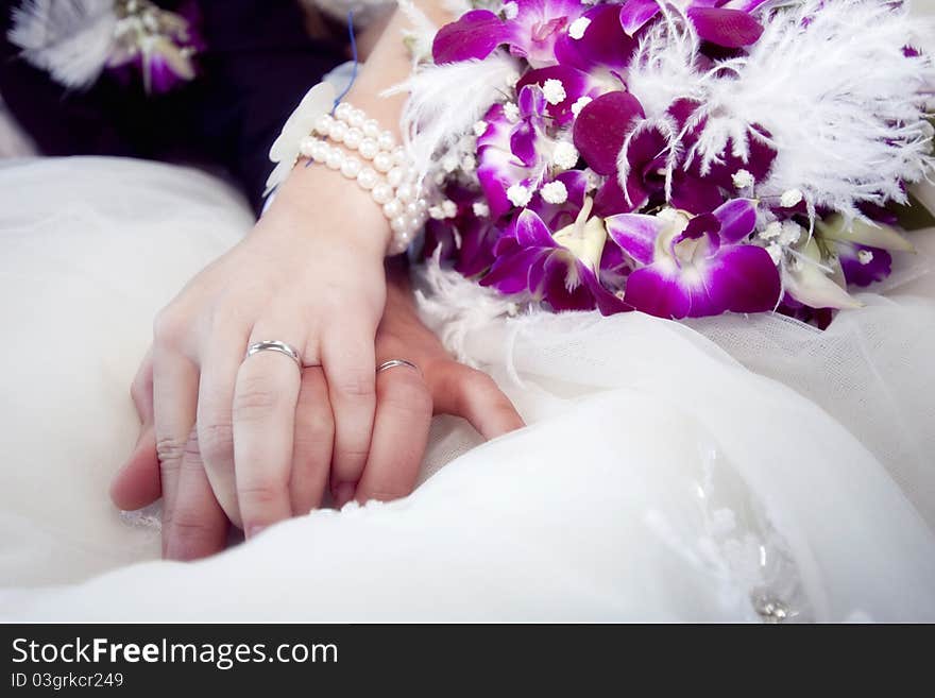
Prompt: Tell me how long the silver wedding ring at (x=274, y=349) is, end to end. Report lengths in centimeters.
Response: 1.8 cm, roughly.

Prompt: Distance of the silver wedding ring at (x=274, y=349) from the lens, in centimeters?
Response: Roughly 33.1 cm from the viewpoint.

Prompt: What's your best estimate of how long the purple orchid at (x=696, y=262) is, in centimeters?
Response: Around 5.8 cm, longest side.

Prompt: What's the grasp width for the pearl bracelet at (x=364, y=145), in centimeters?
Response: Probably around 6.9 cm.

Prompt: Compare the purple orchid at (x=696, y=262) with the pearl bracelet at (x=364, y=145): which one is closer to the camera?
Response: The purple orchid is the nearer one.

